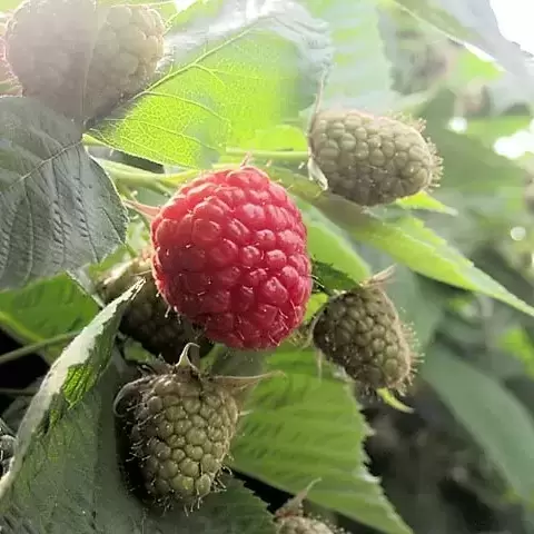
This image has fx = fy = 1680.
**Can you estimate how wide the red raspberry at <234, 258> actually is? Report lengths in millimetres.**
19 millimeters

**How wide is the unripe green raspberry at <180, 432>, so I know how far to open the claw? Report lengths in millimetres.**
12 millimeters

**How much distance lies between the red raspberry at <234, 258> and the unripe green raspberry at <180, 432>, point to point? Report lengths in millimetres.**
22 millimeters

